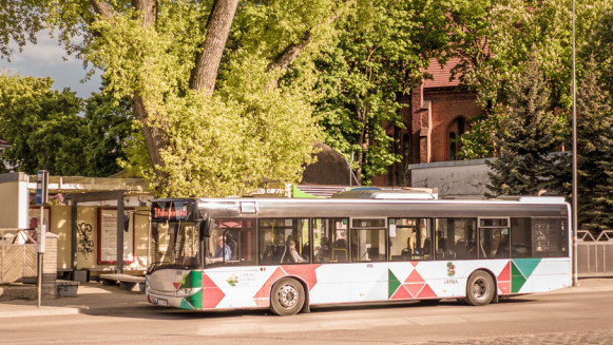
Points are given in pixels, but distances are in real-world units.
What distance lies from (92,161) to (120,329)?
34.4m

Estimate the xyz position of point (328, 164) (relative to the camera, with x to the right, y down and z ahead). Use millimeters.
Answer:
(945, -369, 42484)

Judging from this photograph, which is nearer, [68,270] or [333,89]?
[68,270]

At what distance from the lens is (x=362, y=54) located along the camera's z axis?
48826 mm

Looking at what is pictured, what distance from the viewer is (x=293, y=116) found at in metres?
26.7

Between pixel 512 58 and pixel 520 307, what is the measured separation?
29.1 meters

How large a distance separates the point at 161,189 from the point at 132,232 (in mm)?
9817

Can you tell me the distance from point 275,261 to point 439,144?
41.6 m

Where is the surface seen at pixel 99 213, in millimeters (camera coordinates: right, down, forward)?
(-7431, 1478, 34947)

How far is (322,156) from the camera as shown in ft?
141

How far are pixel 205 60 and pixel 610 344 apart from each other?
14301mm

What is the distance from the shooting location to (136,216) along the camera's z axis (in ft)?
115

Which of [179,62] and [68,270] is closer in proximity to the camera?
[179,62]

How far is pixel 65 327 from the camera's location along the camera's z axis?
18144 mm

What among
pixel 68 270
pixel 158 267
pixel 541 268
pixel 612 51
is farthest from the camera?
pixel 612 51

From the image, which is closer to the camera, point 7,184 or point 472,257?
point 472,257

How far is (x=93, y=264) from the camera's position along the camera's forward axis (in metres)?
35.3

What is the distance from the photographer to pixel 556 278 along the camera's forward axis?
82.1 feet

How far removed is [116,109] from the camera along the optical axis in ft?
159

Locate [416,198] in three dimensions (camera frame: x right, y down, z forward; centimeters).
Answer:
(255, 61, 2300)

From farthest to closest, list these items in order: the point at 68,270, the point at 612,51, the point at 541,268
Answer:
the point at 612,51, the point at 68,270, the point at 541,268

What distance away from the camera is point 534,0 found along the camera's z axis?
51.5m

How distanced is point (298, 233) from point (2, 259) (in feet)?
28.8
